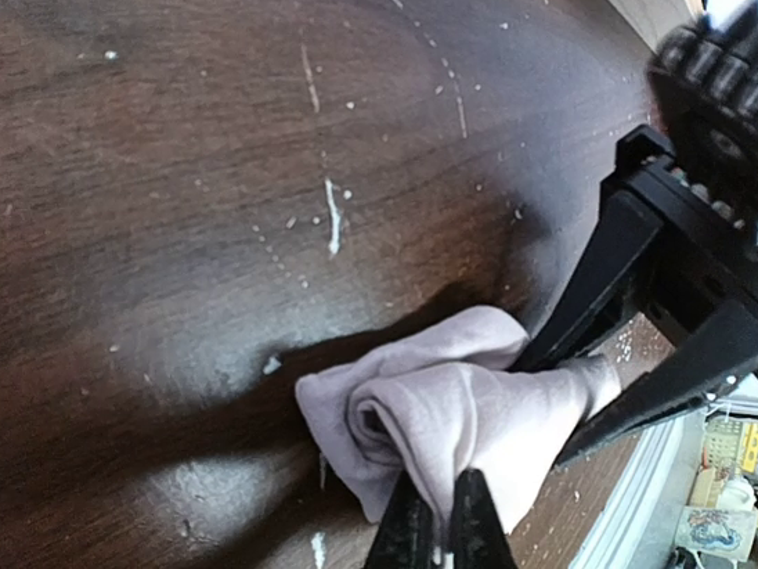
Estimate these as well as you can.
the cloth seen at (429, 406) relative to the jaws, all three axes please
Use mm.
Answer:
3mm to the left / 24mm up / 2mm forward
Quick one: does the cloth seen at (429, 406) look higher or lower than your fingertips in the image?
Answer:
higher
